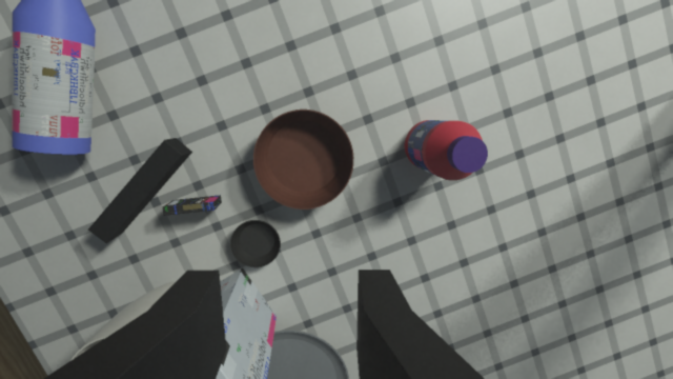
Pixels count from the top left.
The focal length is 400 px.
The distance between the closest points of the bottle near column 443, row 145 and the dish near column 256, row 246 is 16.4 cm.
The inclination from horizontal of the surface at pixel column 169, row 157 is 1°.
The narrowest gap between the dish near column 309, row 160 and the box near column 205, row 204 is 5.0 cm.
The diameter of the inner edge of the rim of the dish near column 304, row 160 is 9.7 cm.
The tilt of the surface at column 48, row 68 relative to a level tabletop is 23°.
